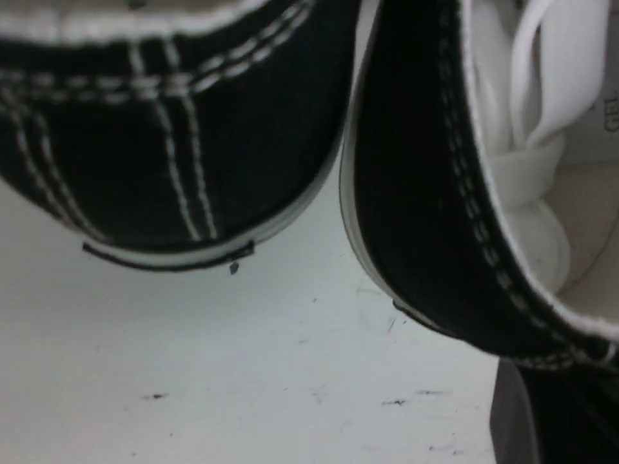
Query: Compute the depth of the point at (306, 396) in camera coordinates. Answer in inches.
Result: ~7.8 in
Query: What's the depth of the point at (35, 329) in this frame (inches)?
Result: ~7.6 in
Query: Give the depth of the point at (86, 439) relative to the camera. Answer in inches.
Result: ~7.4 in
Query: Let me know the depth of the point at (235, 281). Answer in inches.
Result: ~7.9 in
